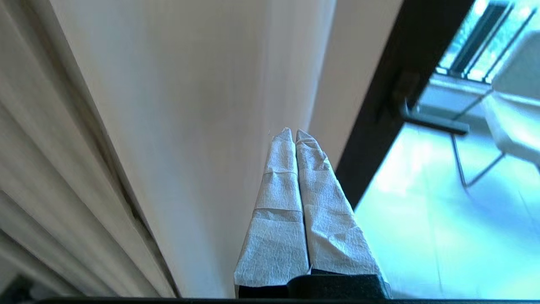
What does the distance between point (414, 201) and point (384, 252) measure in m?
0.41

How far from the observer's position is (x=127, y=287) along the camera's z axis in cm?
79.6

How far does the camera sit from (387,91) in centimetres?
50.8

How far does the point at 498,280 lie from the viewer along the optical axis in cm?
135.2

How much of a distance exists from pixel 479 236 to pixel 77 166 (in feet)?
6.19

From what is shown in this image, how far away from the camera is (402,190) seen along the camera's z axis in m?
1.68

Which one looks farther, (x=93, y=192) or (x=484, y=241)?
(x=484, y=241)

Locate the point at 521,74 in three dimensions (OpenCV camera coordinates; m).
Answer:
(1.482, -0.458, 1.594)

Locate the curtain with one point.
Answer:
(189, 105)

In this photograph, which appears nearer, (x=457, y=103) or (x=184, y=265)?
(x=184, y=265)

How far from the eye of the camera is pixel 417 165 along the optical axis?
180.9 centimetres

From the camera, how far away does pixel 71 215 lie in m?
0.53

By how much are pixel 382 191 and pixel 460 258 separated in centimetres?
51.8

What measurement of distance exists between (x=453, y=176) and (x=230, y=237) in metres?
1.72

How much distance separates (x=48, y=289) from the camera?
88.2 centimetres

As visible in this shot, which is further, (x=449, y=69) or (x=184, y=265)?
(x=449, y=69)

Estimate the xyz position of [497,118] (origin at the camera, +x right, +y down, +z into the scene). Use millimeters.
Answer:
(1298, -191, 1537)

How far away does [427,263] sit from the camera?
1406 mm
